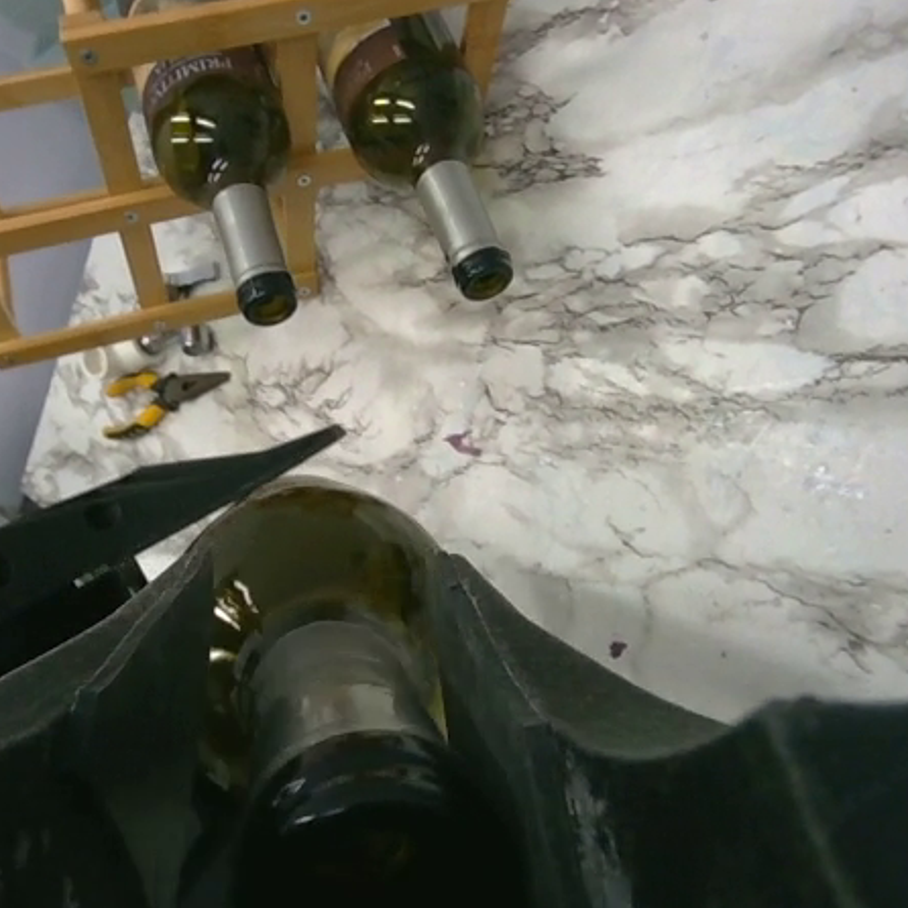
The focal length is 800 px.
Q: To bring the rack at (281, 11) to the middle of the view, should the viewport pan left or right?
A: Left.
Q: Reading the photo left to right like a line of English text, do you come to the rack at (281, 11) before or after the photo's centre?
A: Before.
